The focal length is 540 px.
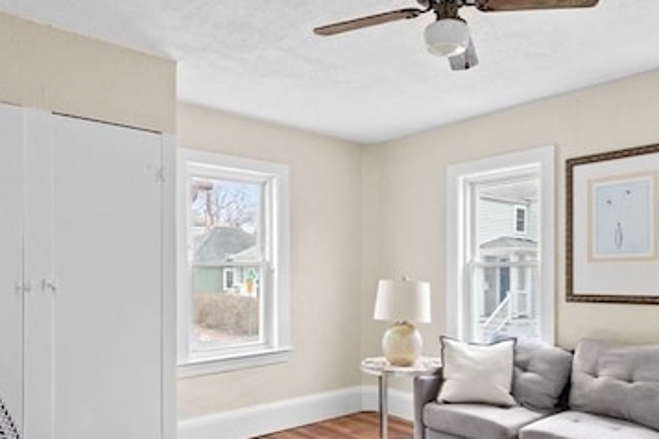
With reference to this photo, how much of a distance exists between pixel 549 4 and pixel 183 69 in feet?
7.18

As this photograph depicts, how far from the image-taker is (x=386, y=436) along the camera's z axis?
3.58 m

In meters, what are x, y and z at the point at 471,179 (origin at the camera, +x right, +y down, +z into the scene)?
(1.14, -0.31, 4.20)

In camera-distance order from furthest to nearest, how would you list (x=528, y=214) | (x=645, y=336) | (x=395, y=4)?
(x=528, y=214)
(x=645, y=336)
(x=395, y=4)

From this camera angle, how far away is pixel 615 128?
328 cm

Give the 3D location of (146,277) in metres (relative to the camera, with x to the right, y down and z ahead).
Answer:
(-0.99, 0.33, 3.06)

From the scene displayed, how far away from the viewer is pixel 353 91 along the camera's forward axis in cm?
364

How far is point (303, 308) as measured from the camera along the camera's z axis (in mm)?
4520

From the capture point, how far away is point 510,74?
3.26 metres

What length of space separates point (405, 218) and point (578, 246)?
5.31 ft

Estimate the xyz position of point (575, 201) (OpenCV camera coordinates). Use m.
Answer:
(1.65, -0.11, 3.44)

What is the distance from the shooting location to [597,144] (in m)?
3.36

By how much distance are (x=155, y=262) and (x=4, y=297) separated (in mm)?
714

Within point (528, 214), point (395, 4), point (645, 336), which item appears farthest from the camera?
point (528, 214)

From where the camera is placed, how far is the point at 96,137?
2.99 metres

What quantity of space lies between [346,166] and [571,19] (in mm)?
2618

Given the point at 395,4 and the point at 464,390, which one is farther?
the point at 464,390

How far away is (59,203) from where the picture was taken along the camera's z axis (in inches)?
112

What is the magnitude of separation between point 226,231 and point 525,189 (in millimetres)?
2292

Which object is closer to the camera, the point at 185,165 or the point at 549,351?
the point at 549,351

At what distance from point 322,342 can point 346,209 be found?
3.96 feet

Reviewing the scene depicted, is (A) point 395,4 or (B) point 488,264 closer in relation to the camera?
(A) point 395,4

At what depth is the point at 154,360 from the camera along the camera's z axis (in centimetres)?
304
